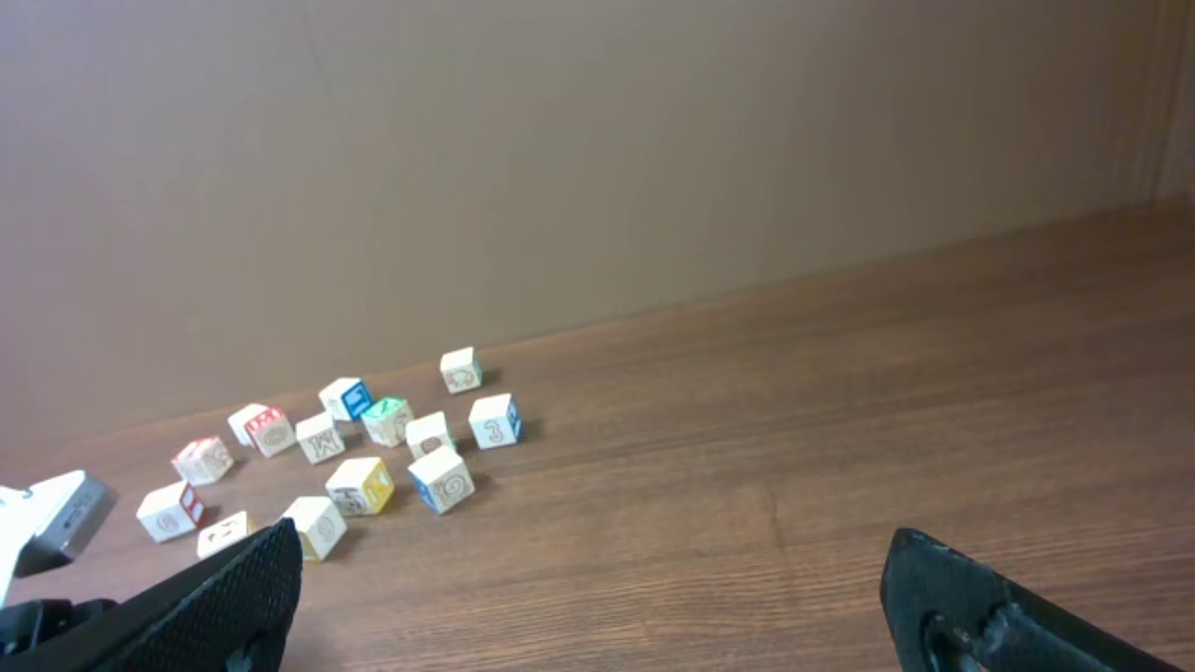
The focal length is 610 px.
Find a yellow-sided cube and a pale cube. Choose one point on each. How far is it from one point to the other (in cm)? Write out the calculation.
Yellow-sided cube: pixel (359, 484), depth ≈ 41.6 cm
Pale cube: pixel (437, 469), depth ≈ 40.7 cm
Offset in the image plane ≈ 5.8 cm
Depth offset = 41.6 − 40.7 = 0.9 cm
Total distance = √(offset in the image plane² + depth offset²) = √(5.8² + 0.9²) = 5.9 cm
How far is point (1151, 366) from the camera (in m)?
0.366
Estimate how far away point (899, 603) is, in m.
0.090
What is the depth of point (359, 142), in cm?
55.9
